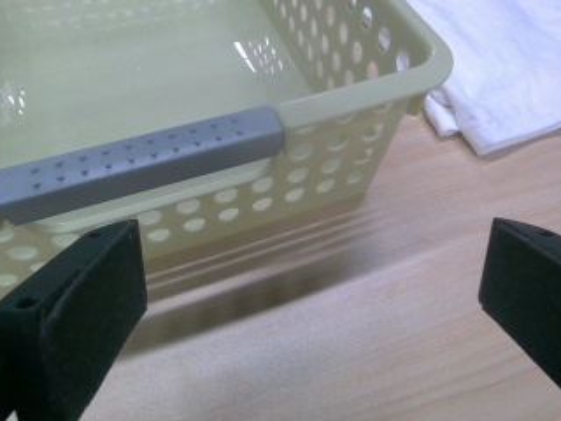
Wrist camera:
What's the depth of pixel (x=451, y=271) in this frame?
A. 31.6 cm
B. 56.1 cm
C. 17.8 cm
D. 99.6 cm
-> C
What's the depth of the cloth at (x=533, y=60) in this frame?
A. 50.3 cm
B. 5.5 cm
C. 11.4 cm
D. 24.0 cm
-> D
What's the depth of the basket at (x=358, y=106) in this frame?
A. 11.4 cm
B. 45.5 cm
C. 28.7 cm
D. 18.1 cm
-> A
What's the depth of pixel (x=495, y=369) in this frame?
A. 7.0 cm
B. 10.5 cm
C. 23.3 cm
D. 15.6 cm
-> D
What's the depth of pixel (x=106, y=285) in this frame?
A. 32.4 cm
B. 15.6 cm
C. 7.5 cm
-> C
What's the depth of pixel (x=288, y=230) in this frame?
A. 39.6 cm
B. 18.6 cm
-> B
